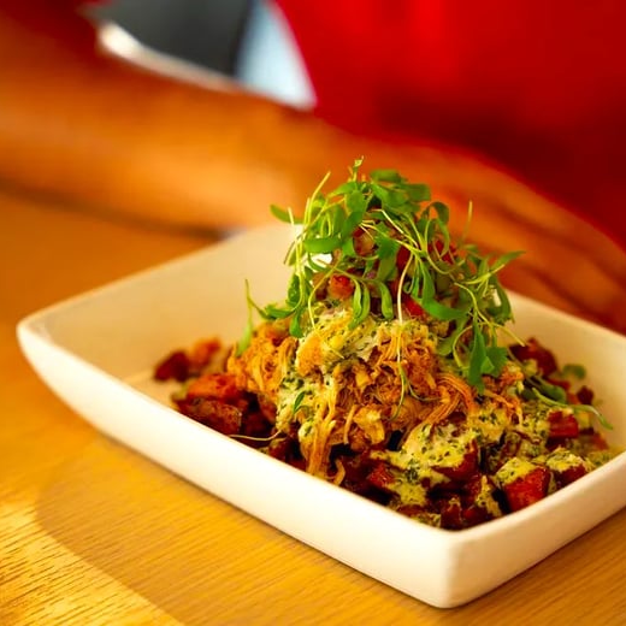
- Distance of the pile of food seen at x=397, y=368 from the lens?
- That's 57 centimeters.
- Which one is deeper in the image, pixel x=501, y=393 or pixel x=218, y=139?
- Pixel x=218, y=139, I'd say.
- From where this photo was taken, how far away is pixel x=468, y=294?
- Roughly 59 centimeters.
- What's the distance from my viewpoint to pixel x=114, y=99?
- Depth: 85 centimeters.
